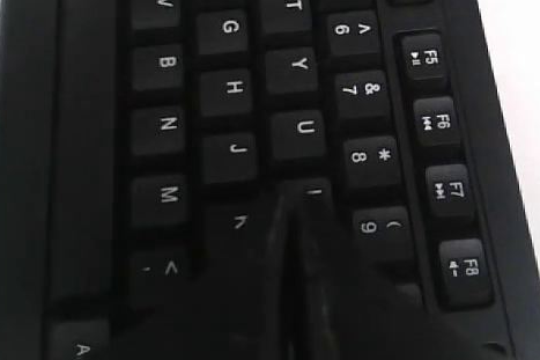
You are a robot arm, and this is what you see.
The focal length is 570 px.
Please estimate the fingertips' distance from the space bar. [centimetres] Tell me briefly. About 7.2 centimetres.
